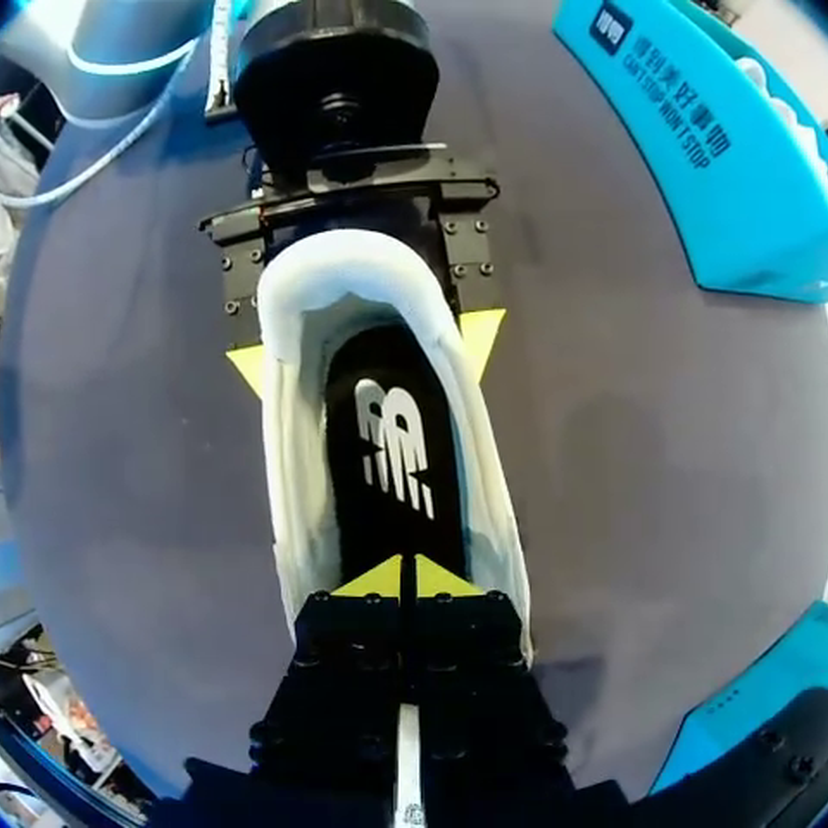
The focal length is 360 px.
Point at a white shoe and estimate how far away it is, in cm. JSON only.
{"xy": [380, 452], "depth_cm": 15.2}
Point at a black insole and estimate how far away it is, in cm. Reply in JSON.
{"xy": [388, 414], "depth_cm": 15.0}
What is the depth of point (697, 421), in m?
0.20
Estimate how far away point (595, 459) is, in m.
0.19
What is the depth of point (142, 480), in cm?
18.4
